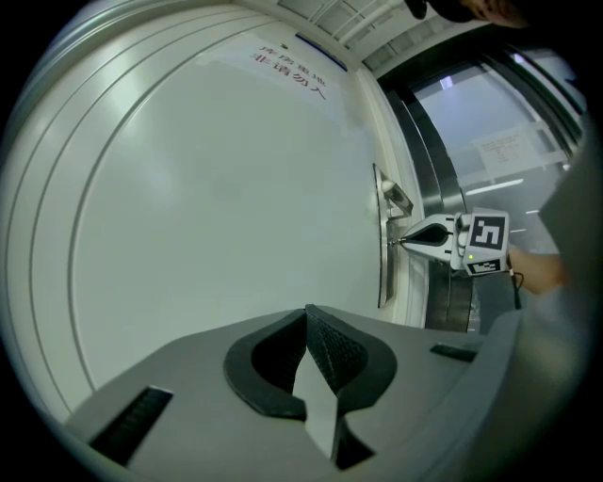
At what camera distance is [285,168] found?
0.543 feet

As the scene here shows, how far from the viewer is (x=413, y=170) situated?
383 mm

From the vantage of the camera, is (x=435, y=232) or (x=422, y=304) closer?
(x=435, y=232)

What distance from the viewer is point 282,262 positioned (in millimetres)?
151

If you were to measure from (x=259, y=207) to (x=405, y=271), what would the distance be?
34.9cm

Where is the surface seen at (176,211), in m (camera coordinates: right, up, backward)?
(-0.111, 0.025, -0.097)

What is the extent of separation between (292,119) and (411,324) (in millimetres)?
507

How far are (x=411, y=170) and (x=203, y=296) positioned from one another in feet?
1.935

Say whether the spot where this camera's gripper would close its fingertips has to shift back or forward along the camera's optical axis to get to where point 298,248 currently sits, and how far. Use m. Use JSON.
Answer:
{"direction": "forward", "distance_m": 0.054}

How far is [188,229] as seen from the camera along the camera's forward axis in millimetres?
103

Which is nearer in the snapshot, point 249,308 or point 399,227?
point 249,308

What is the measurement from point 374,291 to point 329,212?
178mm

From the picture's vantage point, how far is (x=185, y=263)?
0.099 meters

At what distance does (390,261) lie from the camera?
28.4 cm

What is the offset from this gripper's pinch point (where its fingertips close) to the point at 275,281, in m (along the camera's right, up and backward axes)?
(-0.038, 0.009, -0.034)

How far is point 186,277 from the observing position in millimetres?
97

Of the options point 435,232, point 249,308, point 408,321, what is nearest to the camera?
point 249,308

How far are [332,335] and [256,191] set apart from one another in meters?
0.145

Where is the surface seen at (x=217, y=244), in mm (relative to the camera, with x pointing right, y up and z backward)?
(-78, -4, -116)

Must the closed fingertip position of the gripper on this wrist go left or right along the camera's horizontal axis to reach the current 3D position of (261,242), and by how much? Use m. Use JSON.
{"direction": "left", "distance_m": 0.051}

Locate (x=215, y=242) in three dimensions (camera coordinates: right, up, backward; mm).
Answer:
(-80, -3, -115)

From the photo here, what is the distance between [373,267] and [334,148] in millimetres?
236

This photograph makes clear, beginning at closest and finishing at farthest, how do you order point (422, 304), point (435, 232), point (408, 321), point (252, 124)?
point (252, 124) < point (435, 232) < point (408, 321) < point (422, 304)

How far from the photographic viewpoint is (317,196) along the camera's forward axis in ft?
0.624

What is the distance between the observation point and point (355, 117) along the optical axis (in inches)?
12.46

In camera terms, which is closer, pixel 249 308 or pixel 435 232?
pixel 249 308

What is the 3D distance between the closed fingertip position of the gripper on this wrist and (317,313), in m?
0.015
